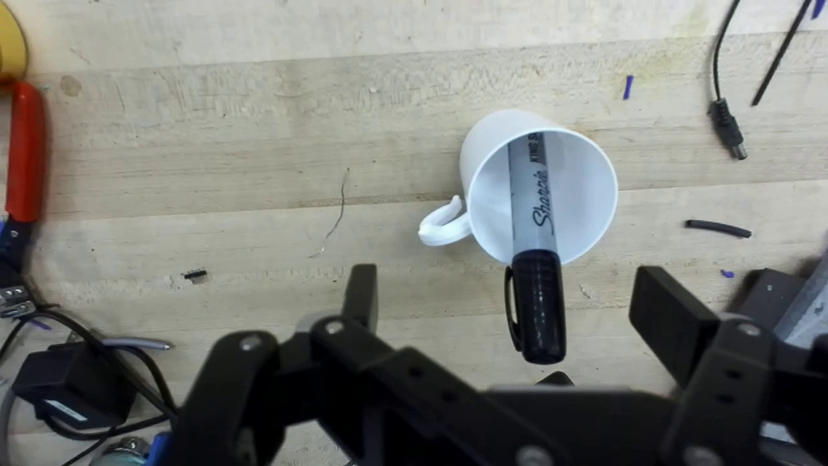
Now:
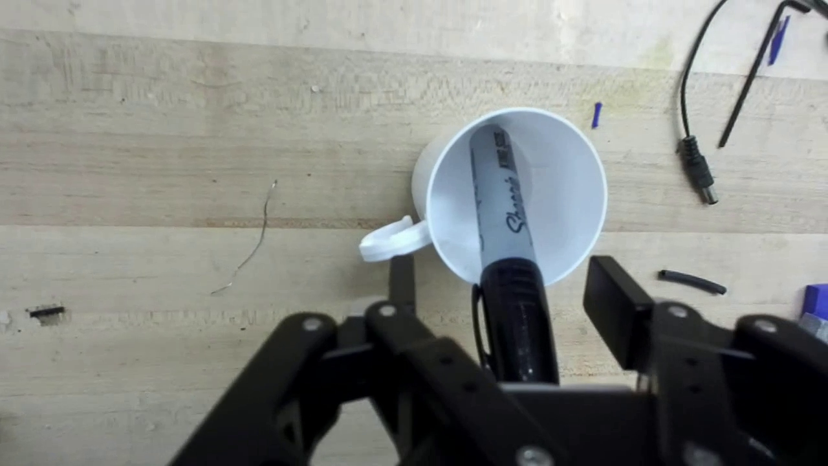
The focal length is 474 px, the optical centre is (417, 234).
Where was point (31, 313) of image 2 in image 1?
[185, 276]
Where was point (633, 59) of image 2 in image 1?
[666, 30]
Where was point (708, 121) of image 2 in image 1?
[742, 81]
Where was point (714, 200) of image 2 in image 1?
[743, 156]
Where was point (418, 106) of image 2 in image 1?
[461, 95]
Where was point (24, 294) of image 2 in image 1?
[177, 262]
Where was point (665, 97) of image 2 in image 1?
[698, 62]
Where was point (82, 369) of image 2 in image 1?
[224, 312]
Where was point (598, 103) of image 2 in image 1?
[629, 76]
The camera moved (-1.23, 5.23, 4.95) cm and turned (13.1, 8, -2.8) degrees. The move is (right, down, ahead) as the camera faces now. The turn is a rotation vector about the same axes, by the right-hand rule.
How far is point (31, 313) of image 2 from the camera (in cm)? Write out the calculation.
Same point in image 1: (185, 276)
Lens distortion: small
Corrected for the turn = (185, 276) rotated by (-13.1, -8, 2.8) degrees = (77, 383)
Disparity in y = 383 - 313 = 70 px
Pixels from centre = 383 - 234 = 149 px
Depth = (focal length * move down - pixels from centre * move ahead) / disparity = (474 * 5.23 - 149 * 4.95) / 70 = (2479.02 - 737.55) / 70 = 1741.47 / 70 = 24.9 cm
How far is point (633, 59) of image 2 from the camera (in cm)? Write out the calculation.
Same point in image 1: (666, 30)
Lens distortion: small
Corrected for the turn = (666, 30) rotated by (-13.1, -8, 2.8) degrees = (580, 166)
Disparity in y = 166 - 59 = 107 px
Pixels from centre = 166 - 234 = -68 px
Depth = (focal length * move down - pixels from centre * move ahead) / disparity = (474 * 5.23 - (-68) * 4.95) / 107 = (2479.02 - (-336.6)) / 107 = 2815.62 / 107 = 26.3 cm
